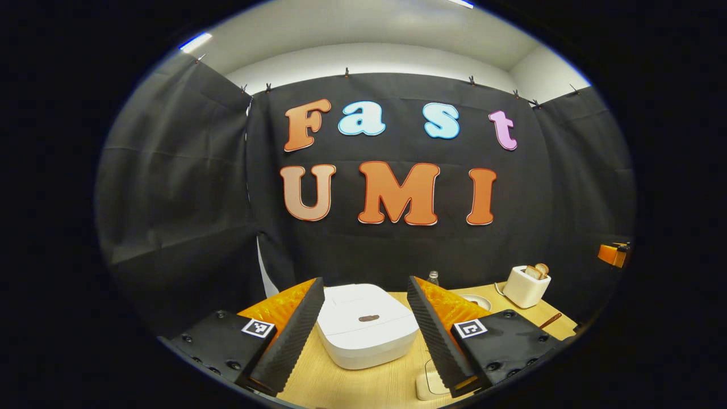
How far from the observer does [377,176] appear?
803 mm

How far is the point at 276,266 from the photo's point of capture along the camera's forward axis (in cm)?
102.8

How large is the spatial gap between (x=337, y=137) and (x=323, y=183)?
26.8 centimetres

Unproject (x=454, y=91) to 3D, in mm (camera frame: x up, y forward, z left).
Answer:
(735, 719, -506)

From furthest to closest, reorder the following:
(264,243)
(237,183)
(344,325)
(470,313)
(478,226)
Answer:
(264,243) > (237,183) > (478,226) > (344,325) > (470,313)

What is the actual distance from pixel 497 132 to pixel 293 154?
1.118 m

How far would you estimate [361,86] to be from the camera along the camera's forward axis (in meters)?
0.798

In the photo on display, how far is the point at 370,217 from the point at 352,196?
139 millimetres

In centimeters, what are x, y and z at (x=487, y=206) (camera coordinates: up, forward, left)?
(0.4, 73.9, -60.3)

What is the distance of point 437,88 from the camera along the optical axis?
734 mm

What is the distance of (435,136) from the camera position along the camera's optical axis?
0.760 metres

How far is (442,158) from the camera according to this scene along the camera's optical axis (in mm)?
761

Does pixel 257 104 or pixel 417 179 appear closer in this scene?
pixel 417 179

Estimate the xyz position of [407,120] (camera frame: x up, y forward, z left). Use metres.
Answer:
(0.484, 0.776, -0.216)

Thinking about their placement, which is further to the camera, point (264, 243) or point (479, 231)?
point (264, 243)

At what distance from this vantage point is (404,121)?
2.561 ft

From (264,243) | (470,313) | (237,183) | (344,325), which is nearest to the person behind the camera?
(470,313)

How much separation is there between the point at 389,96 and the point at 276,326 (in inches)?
40.73

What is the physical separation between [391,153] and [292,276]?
3.405ft

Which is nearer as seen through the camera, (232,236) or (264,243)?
(232,236)

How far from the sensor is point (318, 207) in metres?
0.889

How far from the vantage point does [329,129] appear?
84.0cm

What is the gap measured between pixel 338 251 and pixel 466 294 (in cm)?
67.2
